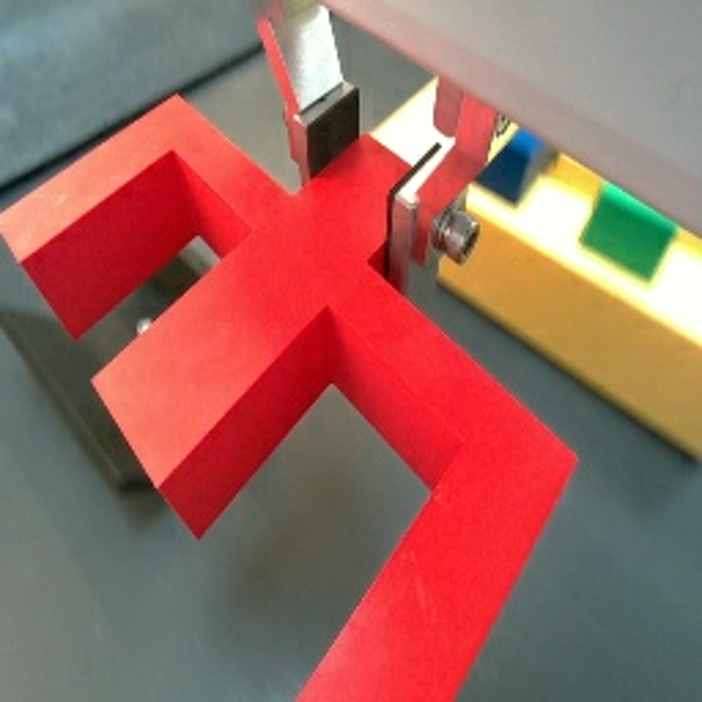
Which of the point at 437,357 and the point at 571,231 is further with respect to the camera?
the point at 571,231

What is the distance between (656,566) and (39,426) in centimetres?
32.0

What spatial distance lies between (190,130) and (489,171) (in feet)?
0.550

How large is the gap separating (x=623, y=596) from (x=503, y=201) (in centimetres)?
16.3

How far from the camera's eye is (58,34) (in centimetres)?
35.8

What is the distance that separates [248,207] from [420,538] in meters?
0.093

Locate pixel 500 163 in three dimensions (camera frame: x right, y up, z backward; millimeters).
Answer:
(88, 79, -239)

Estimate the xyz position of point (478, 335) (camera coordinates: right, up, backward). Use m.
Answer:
(0.085, 0.007, -0.269)

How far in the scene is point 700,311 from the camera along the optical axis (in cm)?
20.6

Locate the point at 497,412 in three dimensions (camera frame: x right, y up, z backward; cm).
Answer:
(3.7, -1.1, -10.1)

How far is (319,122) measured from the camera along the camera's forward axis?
13.5cm

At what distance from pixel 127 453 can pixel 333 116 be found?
0.472ft

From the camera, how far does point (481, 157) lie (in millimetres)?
114

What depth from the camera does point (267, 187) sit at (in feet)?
0.464

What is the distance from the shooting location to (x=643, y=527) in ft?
0.684

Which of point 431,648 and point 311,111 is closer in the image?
point 431,648

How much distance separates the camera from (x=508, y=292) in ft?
0.839

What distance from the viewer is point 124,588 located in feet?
0.632

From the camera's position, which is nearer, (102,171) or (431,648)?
(431,648)

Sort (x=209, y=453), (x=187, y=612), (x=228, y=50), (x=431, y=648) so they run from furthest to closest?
(x=228, y=50)
(x=187, y=612)
(x=209, y=453)
(x=431, y=648)

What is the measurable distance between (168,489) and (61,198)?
0.299ft

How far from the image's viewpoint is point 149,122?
0.517 feet

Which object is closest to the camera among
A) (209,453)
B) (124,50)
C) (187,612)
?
(209,453)
